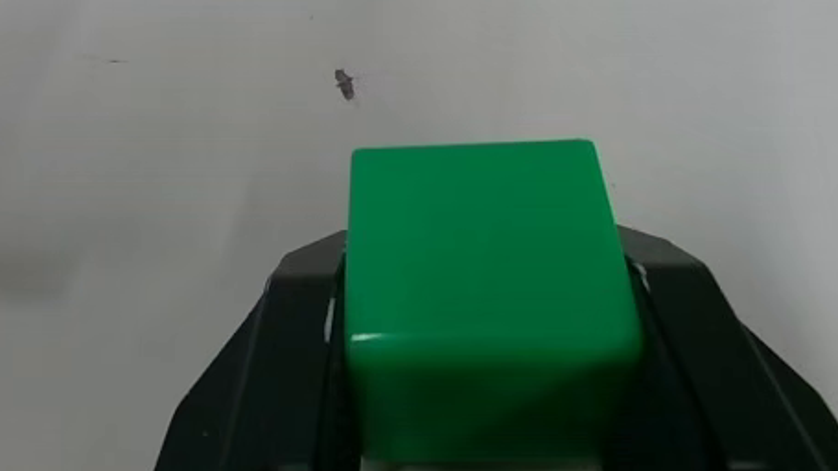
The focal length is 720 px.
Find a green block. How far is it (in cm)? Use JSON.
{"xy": [496, 333], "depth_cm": 6.7}
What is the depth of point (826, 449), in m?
0.060
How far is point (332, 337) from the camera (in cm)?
6.6
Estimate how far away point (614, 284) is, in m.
0.071
